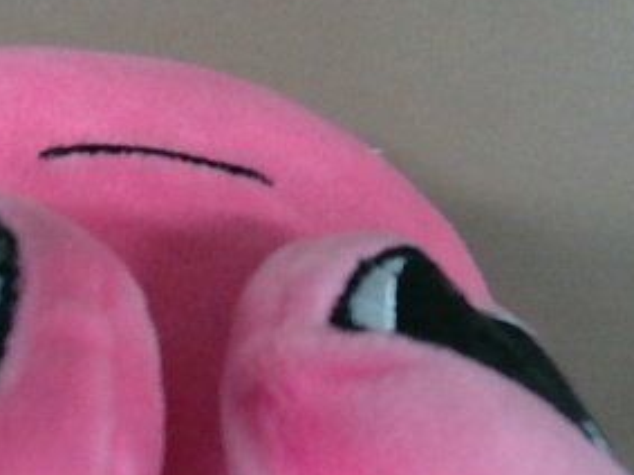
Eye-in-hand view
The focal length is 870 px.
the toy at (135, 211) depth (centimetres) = 17.6
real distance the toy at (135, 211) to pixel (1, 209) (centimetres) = 5.4
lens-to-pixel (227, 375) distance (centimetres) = 12.2
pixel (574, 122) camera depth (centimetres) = 24.9
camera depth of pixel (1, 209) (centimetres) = 12.3
